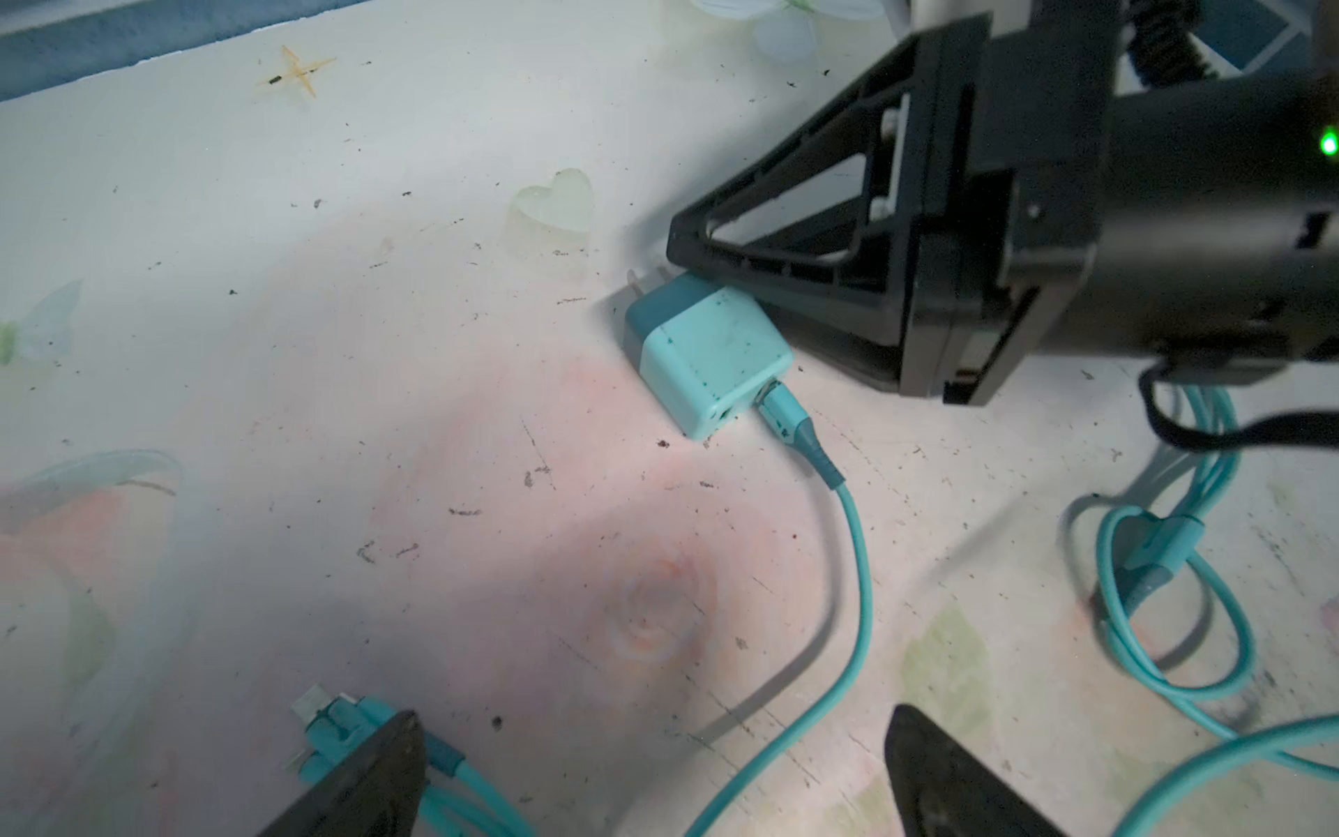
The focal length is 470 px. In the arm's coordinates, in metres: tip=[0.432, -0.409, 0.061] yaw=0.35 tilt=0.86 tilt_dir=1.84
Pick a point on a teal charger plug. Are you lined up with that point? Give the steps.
Teal charger plug: at (704, 347)
Where the gripper would land if it went straight down: (632, 709)
Offset right in the picture ~ 0.020 m
Offset up in the picture ~ 0.099 m
Picture right, in the arm's axes = (cos(yaw), sin(yaw)) = (cos(0.35), sin(0.35)) = (0.939, 0.343)
Picture up, in the arm's axes = (-sin(yaw), cos(yaw)) = (-0.343, 0.939)
Move = offset right * picture right + offset up * picture up = 0.020 * (0.939, 0.343) + 0.099 * (-0.343, 0.939) = (-0.015, 0.100) m
New position = tip + move = (0.432, -0.409) + (-0.015, 0.100) = (0.417, -0.309) m
Distance to move = sqrt((-0.015)**2 + 0.100**2) = 0.101 m
Lined up (within 0.02 m)? 0.101 >= 0.02, so no
